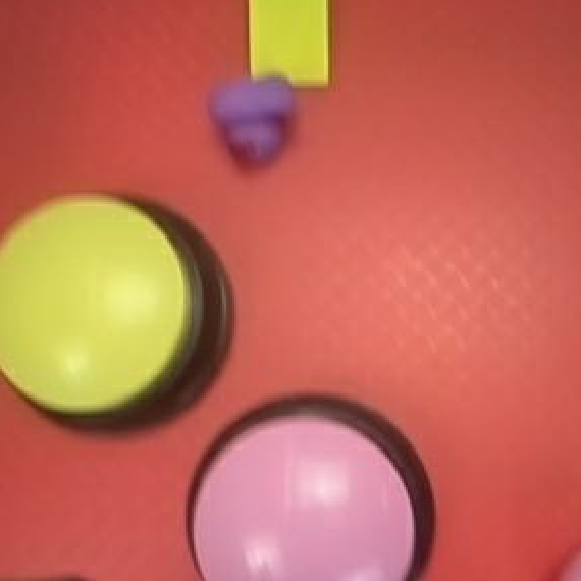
To centre the yellow button @ 88,304 in the next shot, should the wrist yaw right or left?
A: left B: right

A

If you pull the yellow button @ 88,304 toward the centre of the photo, on which side of it are you, right or left?
A: right B: left

A

